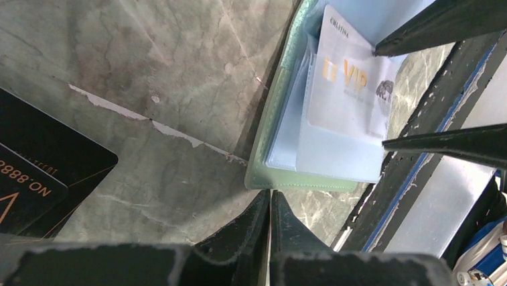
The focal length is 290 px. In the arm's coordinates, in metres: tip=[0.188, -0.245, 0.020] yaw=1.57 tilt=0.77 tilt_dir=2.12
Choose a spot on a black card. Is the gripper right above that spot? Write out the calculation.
Black card: at (40, 174)
Spot straight below the gripper: (255, 184)
Offset right in the image ≈ -0.082 m
Offset up in the image ≈ 0.042 m
Image right, in the arm's axes = (cos(yaw), sin(yaw)) = (cos(1.57), sin(1.57)) = (0.001, 1.000)
Image up, in the arm's axes = (-sin(yaw), cos(yaw)) = (-1.000, 0.001)
Move = offset right · image right + offset up · image up = -0.082 · (0.001, 1.000) + 0.042 · (-1.000, 0.001) = (-0.042, -0.082) m
Target = tip + move = (0.188, -0.245) + (-0.042, -0.082) = (0.146, -0.327) m
Distance to move = √((-0.042)² + (-0.082)²) = 0.092 m
Lined up (within 0.02 m)? 0.092 ≥ 0.02, so no
